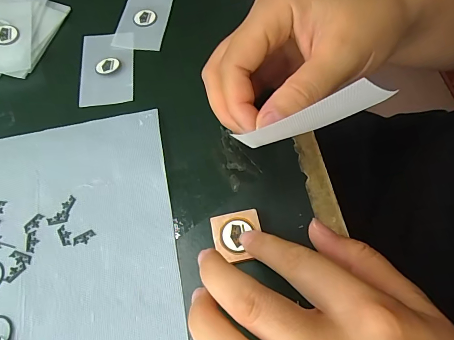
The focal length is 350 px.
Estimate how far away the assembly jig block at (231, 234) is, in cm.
21.1
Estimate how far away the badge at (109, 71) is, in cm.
27.6
